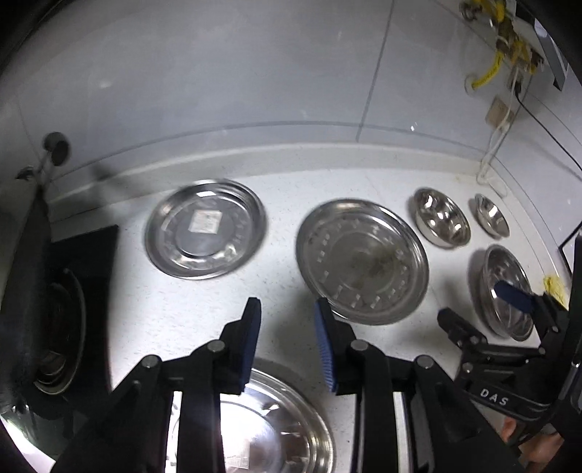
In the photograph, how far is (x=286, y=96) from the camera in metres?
0.237

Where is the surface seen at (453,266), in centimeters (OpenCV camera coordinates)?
(25.4, 3.3, 27.7)

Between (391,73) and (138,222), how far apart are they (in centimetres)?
43.1

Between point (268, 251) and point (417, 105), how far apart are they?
1.073 feet

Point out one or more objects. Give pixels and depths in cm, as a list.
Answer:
- steel plate [276, 429]: 16.9 cm

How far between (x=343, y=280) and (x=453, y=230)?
0.226 meters

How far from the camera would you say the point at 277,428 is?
0.171 meters

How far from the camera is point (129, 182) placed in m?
0.265

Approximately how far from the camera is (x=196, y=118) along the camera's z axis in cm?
23.1

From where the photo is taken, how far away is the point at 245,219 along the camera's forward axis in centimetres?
30.0

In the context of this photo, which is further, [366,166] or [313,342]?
[366,166]

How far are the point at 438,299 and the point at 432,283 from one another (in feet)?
0.081

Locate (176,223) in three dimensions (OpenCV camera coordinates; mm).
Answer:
(-157, -30, 290)

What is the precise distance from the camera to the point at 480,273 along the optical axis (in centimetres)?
27.4

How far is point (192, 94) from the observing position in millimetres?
204

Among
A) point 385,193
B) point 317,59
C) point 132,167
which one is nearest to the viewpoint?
point 317,59

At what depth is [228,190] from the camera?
1.035ft

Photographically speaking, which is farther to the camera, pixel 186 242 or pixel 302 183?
pixel 302 183
